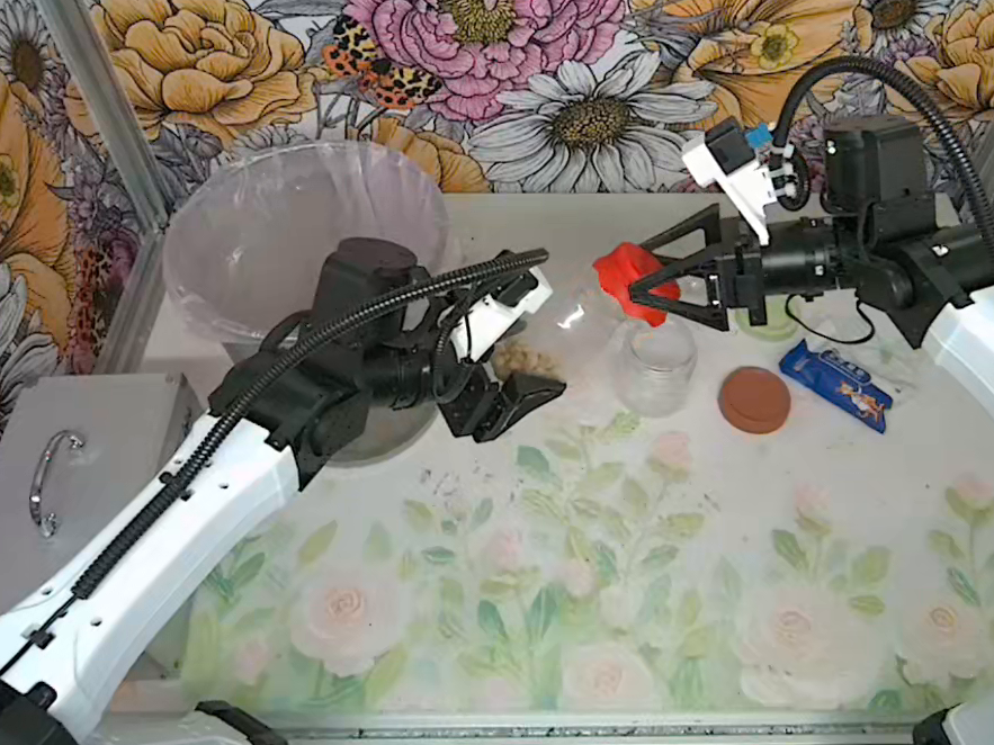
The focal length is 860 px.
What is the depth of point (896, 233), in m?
0.603
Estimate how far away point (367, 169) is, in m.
0.896
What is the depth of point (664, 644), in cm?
85.0
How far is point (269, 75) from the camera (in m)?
1.111
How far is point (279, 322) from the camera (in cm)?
60.0
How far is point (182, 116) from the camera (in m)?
1.161
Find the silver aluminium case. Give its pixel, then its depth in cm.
(61, 445), 77.7 cm
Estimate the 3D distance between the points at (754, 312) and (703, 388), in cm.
40.4
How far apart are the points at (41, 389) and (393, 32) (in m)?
0.565
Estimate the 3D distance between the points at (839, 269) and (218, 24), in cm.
80.3
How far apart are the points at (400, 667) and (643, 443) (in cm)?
35.6
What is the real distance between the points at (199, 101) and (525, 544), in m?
0.719
